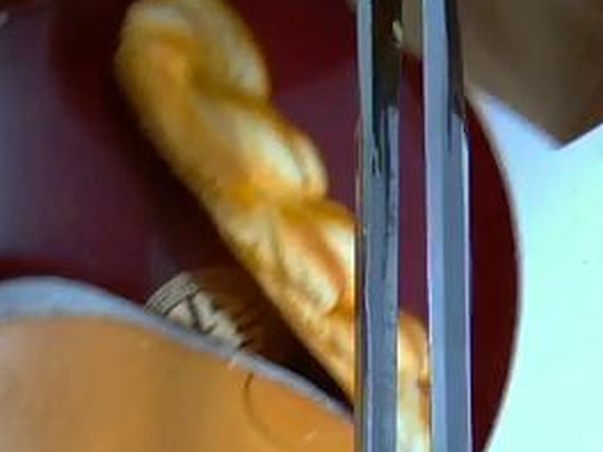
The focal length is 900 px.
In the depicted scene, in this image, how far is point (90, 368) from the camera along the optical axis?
0.283 metres

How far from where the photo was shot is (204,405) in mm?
305

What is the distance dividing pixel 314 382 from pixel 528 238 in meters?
0.164

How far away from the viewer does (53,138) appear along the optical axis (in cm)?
30.7

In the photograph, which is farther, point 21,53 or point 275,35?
point 275,35

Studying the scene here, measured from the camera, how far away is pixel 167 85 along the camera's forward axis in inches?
10.96

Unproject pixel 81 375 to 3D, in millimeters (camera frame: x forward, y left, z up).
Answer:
(282, 67, -46)

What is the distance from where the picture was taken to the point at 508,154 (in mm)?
431

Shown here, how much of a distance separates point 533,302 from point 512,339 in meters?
0.044

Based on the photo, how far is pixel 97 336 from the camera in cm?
28.4

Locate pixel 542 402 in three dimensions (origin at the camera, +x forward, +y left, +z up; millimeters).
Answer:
(474, -131, -96)

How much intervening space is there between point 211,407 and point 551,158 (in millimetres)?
232

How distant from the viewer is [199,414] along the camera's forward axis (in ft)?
0.998

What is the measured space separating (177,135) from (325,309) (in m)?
0.078

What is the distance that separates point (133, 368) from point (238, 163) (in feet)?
0.239

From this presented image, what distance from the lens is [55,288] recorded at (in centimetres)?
28.4

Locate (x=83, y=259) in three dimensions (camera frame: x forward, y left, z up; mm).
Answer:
(318, 73, -12)

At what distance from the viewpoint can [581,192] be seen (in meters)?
0.464

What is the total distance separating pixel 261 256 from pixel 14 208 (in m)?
0.079
